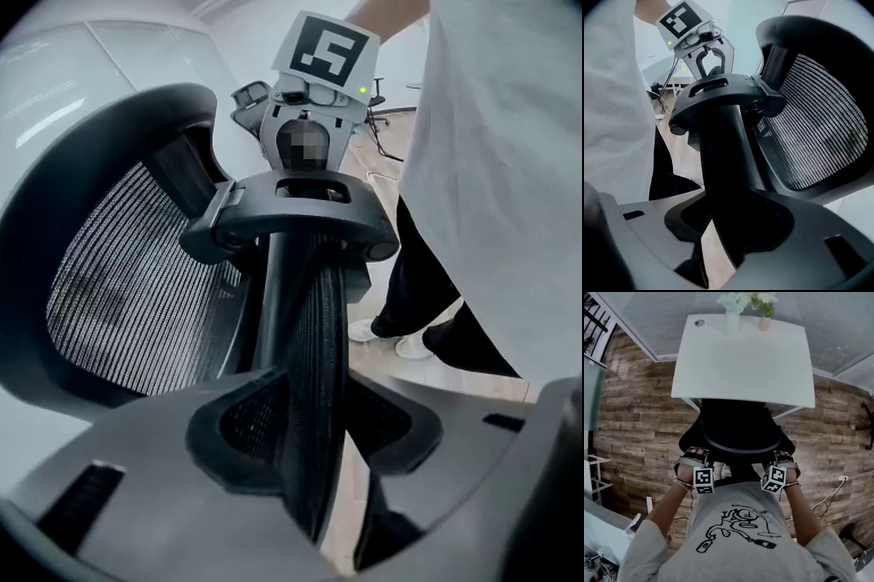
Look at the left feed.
Query: When you look at this picture and think about how far things are from the camera, which would you say is nearer, pixel (324, 161) or pixel (365, 324)? Use a full sentence.
Result: Comparing pixel (324, 161) with pixel (365, 324), the nearer to the camera is pixel (324, 161).
Query: Is pixel (300, 158) nearer than 40 centimetres to the camera or not?
Result: yes
Query: Between pixel (281, 158) and pixel (443, 371), which is further from where the shot was taken? Use a full sentence.
Result: From the camera's viewpoint, the farther of pixel (443, 371) and pixel (281, 158) is pixel (443, 371).
